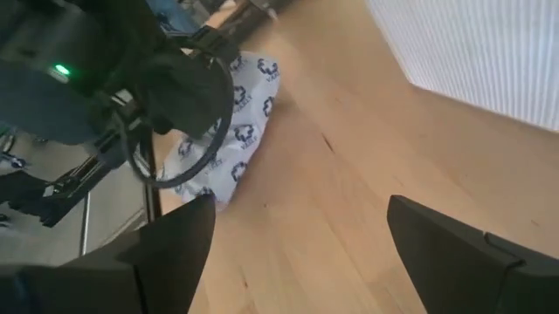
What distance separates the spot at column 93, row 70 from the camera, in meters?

About 0.16 m from the camera.

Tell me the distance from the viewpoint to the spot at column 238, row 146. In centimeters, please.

Somewhere near 29 cm.

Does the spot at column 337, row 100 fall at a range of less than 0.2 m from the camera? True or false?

false

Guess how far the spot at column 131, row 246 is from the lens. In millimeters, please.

Maybe 60 mm.

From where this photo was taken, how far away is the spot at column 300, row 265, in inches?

About 9 in.

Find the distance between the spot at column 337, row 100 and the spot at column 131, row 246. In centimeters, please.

Straight line: 27 cm.

